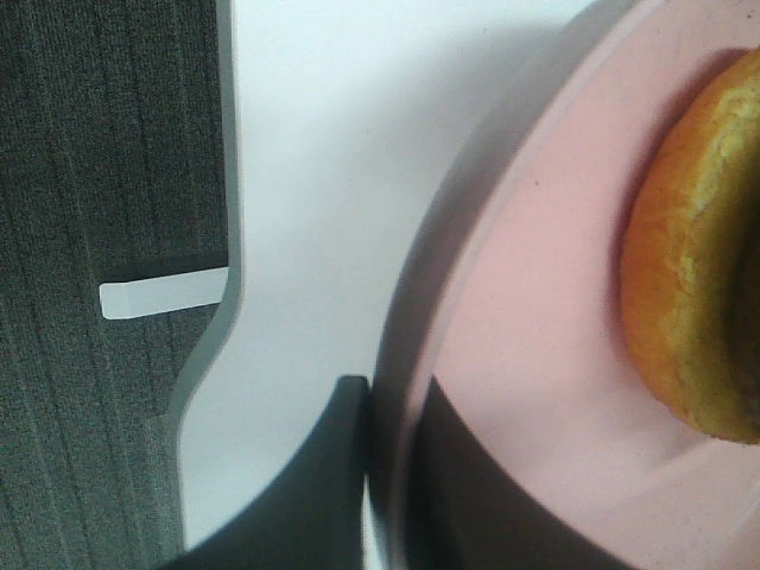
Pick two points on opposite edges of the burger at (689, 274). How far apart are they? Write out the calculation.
True size ≈ 7.2 cm
Edges: (689, 107), (689, 424)
Size in pixels = 424 - 107 = 317 px
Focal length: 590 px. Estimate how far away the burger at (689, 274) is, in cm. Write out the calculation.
Distance from the camera = focal length * true size / size in pixels = 590 * 7.2 / 317 = 13.4 cm
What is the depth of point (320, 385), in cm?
22.0
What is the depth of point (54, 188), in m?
0.858
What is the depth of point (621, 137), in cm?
12.7
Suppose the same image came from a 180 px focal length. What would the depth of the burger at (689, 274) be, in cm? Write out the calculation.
Distance from the camera = focal length * true size / size in pixels = 180 * 7.2 / 317 = 4.1 cm
